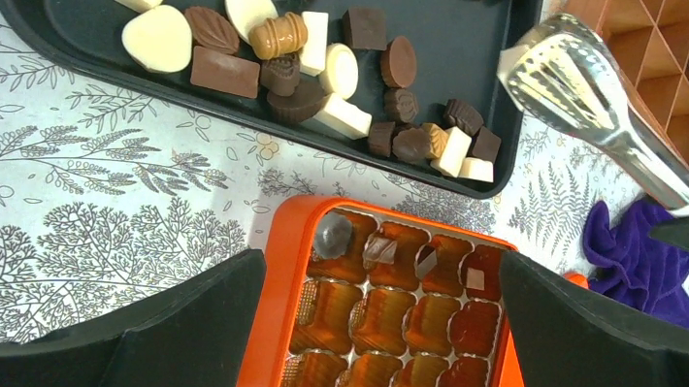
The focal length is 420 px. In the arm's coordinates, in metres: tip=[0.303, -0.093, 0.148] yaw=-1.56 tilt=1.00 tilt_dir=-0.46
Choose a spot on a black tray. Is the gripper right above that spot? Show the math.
Black tray: pixel (67, 19)
Spot straight below the gripper: (257, 228)
Error right in the image ≈ -0.096 m
Error up in the image ≈ 0.108 m
Image right, in the arm's axes = (cos(yaw), sin(yaw)) = (cos(-1.56), sin(-1.56)) = (0.011, -1.000)
Image up, in the arm's axes = (-sin(yaw), cos(yaw)) = (1.000, 0.011)
Move = error right * image right + error up * image up = -0.096 * (0.011, -1.000) + 0.108 * (1.000, 0.011) = (0.107, 0.097) m
Target = tip + move = (0.303, -0.093) + (0.107, 0.097) = (0.410, 0.004) m
Distance to move = sqrt(0.107^2 + 0.097^2) = 0.144 m
Lined up (within 0.02 m)? 0.144 >= 0.02, so no
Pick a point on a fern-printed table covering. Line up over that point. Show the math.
Fern-printed table covering: pixel (130, 187)
Spot straight below the gripper: (257, 228)
Error right in the image ≈ -0.070 m
Error up in the image ≈ 0.025 m
Image right, in the arm's axes = (cos(yaw), sin(yaw)) = (cos(-1.56), sin(-1.56)) = (0.011, -1.000)
Image up, in the arm's axes = (-sin(yaw), cos(yaw)) = (1.000, 0.011)
Move = error right * image right + error up * image up = -0.070 * (0.011, -1.000) + 0.025 * (1.000, 0.011) = (0.024, 0.070) m
Target = tip + move = (0.303, -0.093) + (0.024, 0.070) = (0.327, -0.023) m
Distance to move = sqrt(0.024^2 + 0.070^2) = 0.074 m
Lined up before moving (within 0.02 m)? 0.074 >= 0.02, so no
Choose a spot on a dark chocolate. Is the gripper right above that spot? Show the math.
Dark chocolate: pixel (224, 73)
Spot straight below the gripper: (257, 228)
Error right in the image ≈ -0.025 m
Error up in the image ≈ 0.089 m
Image right, in the arm's axes = (cos(yaw), sin(yaw)) = (cos(-1.56), sin(-1.56)) = (0.011, -1.000)
Image up, in the arm's axes = (-sin(yaw), cos(yaw)) = (1.000, 0.011)
Move = error right * image right + error up * image up = -0.025 * (0.011, -1.000) + 0.089 * (1.000, 0.011) = (0.089, 0.026) m
Target = tip + move = (0.303, -0.093) + (0.089, 0.026) = (0.392, -0.067) m
Distance to move = sqrt(0.089^2 + 0.026^2) = 0.093 m
Lined up (within 0.02 m)? 0.093 >= 0.02, so no
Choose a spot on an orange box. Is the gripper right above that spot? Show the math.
Orange box: pixel (336, 276)
Spot straight below the gripper: (257, 228)
Error right in the image ≈ 0.044 m
Error up in the image ≈ -0.031 m
Image right, in the arm's axes = (cos(yaw), sin(yaw)) = (cos(-1.56), sin(-1.56)) = (0.011, -1.000)
Image up, in the arm's axes = (-sin(yaw), cos(yaw)) = (1.000, 0.011)
Move = error right * image right + error up * image up = 0.044 * (0.011, -1.000) + (-0.031) * (1.000, 0.011) = (-0.031, -0.044) m
Target = tip + move = (0.303, -0.093) + (-0.031, -0.044) = (0.272, -0.137) m
Distance to move = sqrt((-0.031)^2 + (-0.044)^2) = 0.054 m
Lined up (within 0.02 m)? 0.054 >= 0.02, so no
